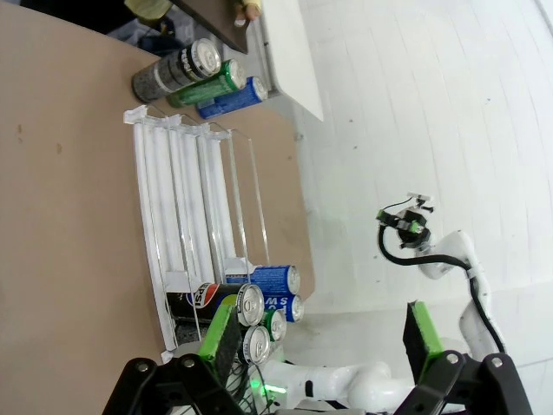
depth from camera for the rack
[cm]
Somewhere near 49.8 centimeters.
